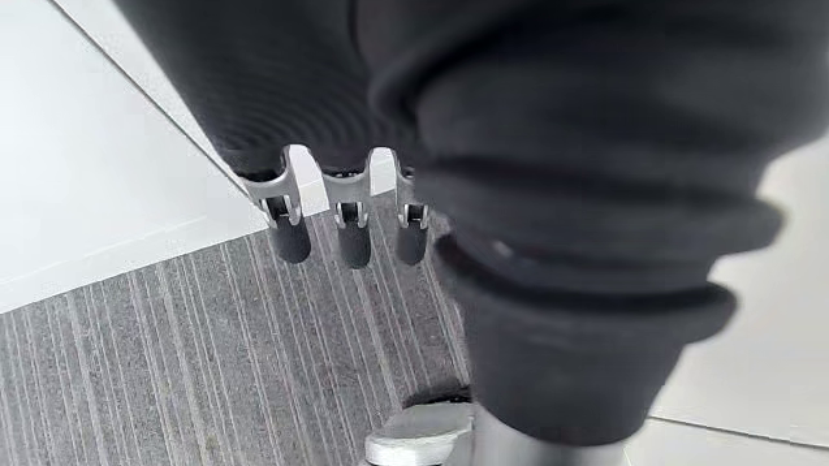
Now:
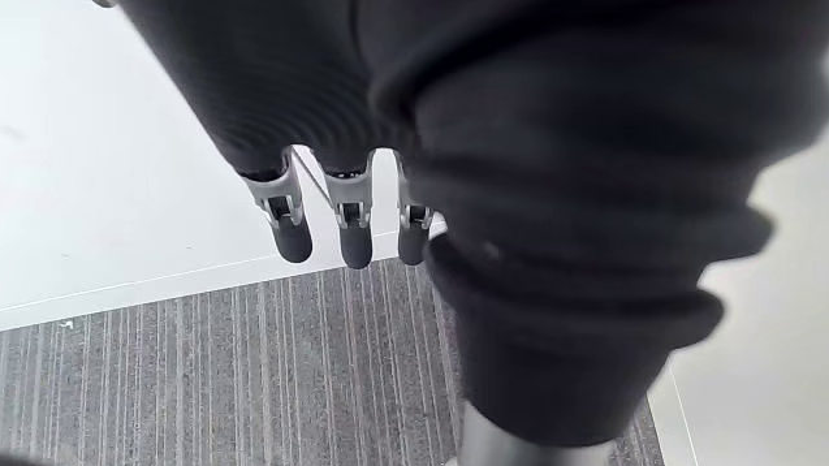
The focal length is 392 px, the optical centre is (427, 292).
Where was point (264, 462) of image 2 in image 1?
[198, 447]
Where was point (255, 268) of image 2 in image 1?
[148, 248]
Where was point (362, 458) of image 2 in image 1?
[300, 423]
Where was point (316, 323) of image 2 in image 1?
[229, 297]
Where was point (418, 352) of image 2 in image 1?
[341, 310]
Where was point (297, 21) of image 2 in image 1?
on the gripper
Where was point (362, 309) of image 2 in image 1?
[276, 276]
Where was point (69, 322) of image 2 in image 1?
out of view
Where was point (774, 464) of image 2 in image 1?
hidden
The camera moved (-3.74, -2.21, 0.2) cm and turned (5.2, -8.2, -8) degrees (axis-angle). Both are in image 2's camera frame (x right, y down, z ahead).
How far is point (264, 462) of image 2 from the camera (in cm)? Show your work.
Same point in image 1: (198, 447)
Lens distortion: small
With the camera's turn undone = (198, 447) rotated by (-5.2, 8.2, 8) degrees = (241, 447)
Disparity in x = 241 − 264 = -23 px
Pixels from centre = 241 − 427 = -186 px
Depth = (focal length × move right − pixels from centre × move ahead) / disparity = (392 × (-3.74) − (-186) × 0.2) / (-23) = (-1466.08 − (-37.2)) / (-23) = -1428.88 / (-23) = 62.1 cm
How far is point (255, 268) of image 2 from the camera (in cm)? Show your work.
Same point in image 1: (148, 248)
Lens distortion: small
With the camera's turn undone = (148, 248) rotated by (-5.2, 8.2, 8) degrees = (233, 255)
Disparity in x = 233 − 255 = -22 px
Pixels from centre = 233 − 427 = -194 px
Depth = (focal length × move right − pixels from centre × move ahead) / disparity = (392 × (-3.74) − (-194) × 0.2) / (-22) = (-1466.08 − (-38.8)) / (-22) = -1427.28 / (-22) = 64.9 cm
